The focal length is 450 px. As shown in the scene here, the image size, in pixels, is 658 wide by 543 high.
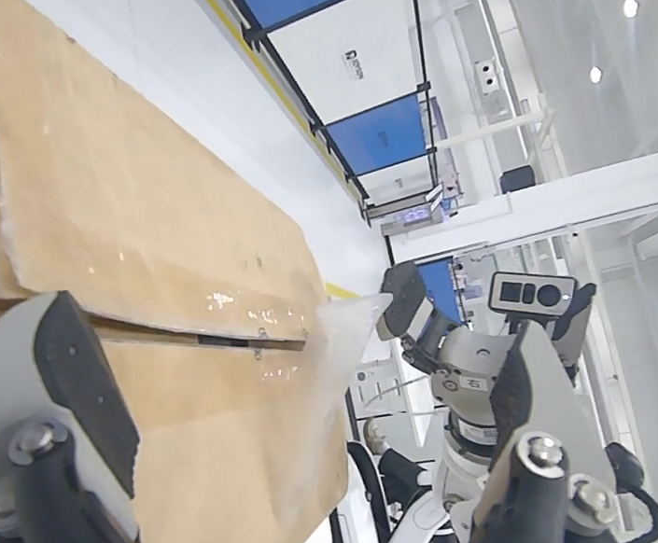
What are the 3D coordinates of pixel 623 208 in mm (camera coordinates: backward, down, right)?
(-4766, -644, 3026)

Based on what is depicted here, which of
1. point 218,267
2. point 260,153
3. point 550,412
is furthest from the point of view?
point 260,153

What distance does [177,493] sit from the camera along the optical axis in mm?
159

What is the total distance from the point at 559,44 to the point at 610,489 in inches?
284.55

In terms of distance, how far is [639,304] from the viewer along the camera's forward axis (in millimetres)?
6017

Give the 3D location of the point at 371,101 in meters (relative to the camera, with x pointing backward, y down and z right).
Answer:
(-3.798, -1.398, 0.349)

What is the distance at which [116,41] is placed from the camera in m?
1.59

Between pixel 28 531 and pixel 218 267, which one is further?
pixel 218 267

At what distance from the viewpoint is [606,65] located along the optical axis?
5.52 metres

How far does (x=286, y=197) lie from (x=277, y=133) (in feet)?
1.54

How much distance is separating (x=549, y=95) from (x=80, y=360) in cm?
696.5

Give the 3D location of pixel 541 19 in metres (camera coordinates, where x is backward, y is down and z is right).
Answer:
(-6.038, -3.258, 2.733)

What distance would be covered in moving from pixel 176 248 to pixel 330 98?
3.71m

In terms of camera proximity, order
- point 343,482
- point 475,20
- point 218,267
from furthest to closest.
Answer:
point 475,20, point 343,482, point 218,267

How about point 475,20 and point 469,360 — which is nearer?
point 469,360

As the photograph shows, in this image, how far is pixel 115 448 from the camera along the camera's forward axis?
8.8 cm

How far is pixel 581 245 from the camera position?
21.210 ft

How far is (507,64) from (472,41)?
55.5 cm

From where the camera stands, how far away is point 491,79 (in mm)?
6016

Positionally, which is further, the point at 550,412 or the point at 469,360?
the point at 469,360

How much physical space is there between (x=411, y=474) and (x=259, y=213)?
2.21 meters

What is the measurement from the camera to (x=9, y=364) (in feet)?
0.26

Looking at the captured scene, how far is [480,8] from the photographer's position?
5.84 meters
